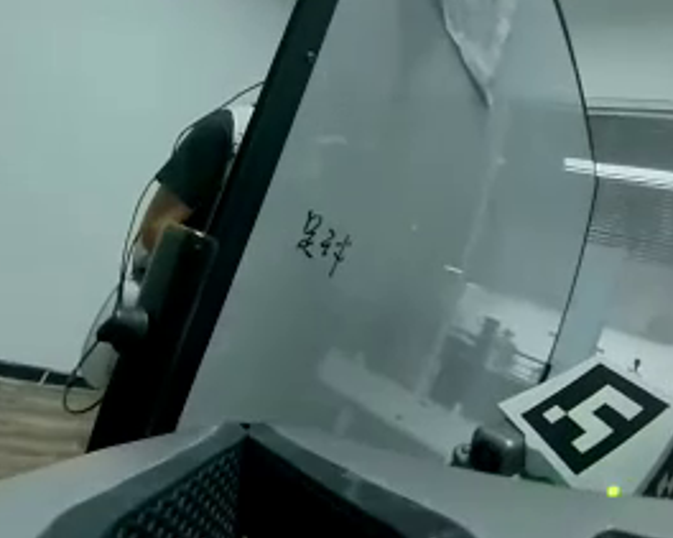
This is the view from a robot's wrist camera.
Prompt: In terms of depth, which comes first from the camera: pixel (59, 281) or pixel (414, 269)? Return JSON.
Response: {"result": "pixel (414, 269)"}

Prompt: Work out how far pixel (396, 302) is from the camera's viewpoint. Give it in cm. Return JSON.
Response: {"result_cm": 33.6}

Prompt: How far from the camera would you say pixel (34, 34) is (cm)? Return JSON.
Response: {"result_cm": 126.5}

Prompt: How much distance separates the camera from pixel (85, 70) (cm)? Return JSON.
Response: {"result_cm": 150.4}

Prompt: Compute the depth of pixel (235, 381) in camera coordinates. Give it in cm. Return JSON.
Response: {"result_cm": 22.3}

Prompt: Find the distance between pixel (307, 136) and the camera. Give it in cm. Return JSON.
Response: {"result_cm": 21.3}

